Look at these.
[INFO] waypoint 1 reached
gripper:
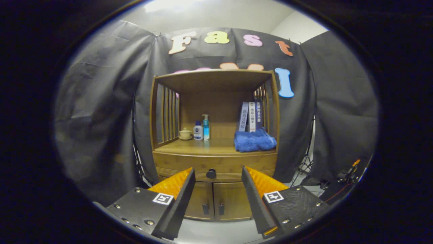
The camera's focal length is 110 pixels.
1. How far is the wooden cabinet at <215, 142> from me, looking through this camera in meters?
0.633
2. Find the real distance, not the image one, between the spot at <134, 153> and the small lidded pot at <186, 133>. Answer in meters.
0.459
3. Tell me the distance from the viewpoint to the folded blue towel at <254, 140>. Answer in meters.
0.424
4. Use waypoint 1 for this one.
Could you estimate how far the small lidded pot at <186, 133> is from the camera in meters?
0.685
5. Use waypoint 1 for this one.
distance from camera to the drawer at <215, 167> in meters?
0.412
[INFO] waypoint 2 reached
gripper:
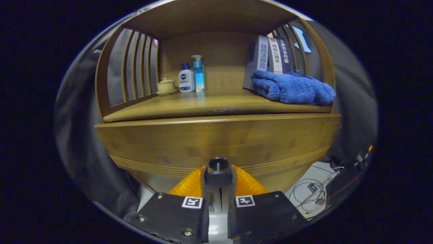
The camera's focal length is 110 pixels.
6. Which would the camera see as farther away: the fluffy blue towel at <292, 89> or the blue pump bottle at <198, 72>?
blue pump bottle
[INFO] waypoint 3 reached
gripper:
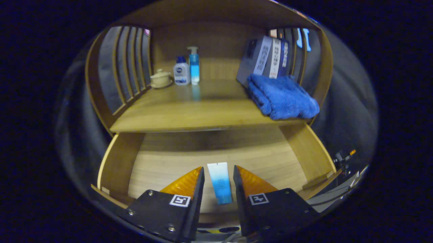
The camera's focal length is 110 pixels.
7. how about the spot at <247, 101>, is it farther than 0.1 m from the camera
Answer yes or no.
yes
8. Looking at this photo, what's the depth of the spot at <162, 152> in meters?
0.268
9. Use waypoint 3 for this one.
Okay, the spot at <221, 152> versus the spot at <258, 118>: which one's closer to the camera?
spot at <258, 118>
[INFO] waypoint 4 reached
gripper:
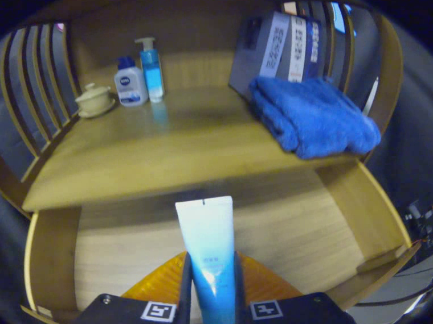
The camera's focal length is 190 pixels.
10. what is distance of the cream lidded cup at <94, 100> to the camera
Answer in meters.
0.312
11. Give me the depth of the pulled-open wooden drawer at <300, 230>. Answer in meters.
0.256
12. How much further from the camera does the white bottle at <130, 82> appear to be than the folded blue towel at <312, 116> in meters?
0.129
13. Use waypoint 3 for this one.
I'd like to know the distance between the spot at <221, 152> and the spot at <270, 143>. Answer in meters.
0.156
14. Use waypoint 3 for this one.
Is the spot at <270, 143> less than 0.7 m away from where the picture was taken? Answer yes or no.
yes
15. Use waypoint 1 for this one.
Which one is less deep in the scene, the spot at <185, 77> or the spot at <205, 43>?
spot at <185, 77>
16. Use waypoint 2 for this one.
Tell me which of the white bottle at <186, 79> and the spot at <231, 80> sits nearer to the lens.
white bottle at <186, 79>
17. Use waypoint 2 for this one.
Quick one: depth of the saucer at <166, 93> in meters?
0.376
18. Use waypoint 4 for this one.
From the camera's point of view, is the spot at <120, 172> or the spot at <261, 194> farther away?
spot at <261, 194>
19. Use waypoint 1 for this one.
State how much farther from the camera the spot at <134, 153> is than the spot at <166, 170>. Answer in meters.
0.207
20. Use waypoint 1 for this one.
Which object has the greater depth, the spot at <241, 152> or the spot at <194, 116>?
spot at <194, 116>
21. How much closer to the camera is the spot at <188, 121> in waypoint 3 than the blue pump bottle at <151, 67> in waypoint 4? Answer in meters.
0.125
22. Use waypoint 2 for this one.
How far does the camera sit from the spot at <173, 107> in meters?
0.162
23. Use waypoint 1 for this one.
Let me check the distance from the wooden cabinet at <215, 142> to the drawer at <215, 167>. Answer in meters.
0.235
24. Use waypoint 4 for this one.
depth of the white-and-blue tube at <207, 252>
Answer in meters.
0.114
